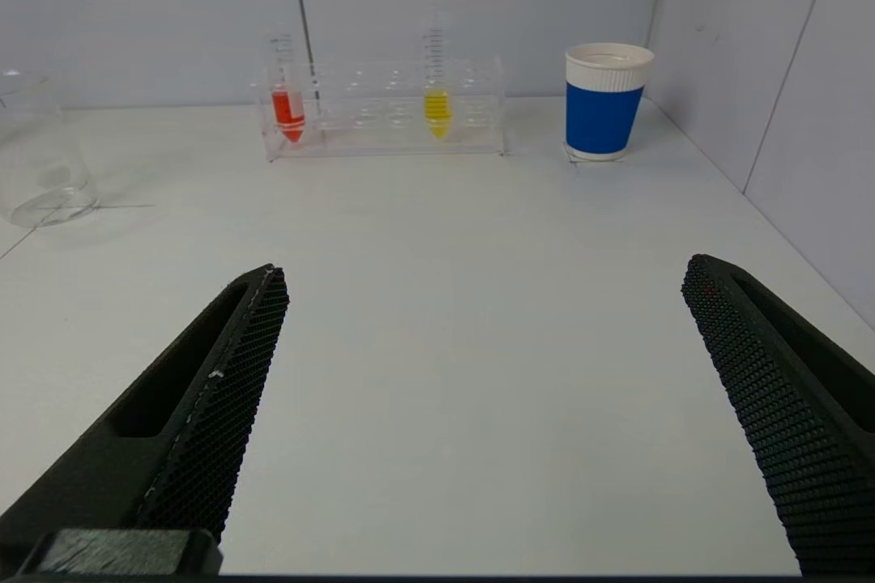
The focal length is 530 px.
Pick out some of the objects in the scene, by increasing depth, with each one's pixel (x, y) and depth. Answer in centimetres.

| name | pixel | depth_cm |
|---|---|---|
| blue paper cup | [606, 82] | 45.0 |
| test tube | [286, 97] | 49.5 |
| test tube | [437, 112] | 50.6 |
| clear test tube rack | [369, 108] | 51.2 |

